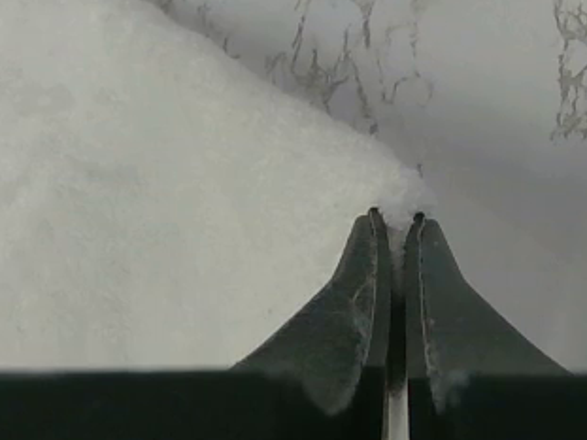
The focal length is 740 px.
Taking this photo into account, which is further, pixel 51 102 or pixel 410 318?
pixel 51 102

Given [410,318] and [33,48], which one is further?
[33,48]

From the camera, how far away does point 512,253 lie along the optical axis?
8.80 inches

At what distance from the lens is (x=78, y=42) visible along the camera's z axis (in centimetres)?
30.2

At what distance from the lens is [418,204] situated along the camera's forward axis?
15.3 centimetres

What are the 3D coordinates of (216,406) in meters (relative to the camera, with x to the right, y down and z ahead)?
(-0.003, 0.008, 0.035)

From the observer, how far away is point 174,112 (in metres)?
0.264

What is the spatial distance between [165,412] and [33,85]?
0.994 feet

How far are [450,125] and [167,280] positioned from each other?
10.8 cm

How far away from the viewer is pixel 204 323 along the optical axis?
9.80 inches

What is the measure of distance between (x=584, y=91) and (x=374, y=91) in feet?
0.240

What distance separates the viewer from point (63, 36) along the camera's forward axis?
0.308 meters

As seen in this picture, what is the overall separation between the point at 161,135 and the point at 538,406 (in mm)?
245

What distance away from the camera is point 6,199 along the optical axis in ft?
1.026

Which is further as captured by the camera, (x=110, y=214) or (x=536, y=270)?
(x=110, y=214)

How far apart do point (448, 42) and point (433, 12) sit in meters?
0.014

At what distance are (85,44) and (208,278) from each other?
115 millimetres

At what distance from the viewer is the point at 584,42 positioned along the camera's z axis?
0.727ft

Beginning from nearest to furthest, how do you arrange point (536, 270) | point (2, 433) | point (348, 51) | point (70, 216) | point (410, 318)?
point (2, 433) → point (410, 318) → point (536, 270) → point (348, 51) → point (70, 216)

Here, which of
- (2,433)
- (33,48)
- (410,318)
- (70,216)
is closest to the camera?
(2,433)

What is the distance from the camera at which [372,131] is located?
0.255 meters

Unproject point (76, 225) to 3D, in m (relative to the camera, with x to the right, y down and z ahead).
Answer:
(-0.079, 0.001, 0.290)

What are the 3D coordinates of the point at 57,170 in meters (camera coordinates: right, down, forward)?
(-0.089, -0.020, 0.300)
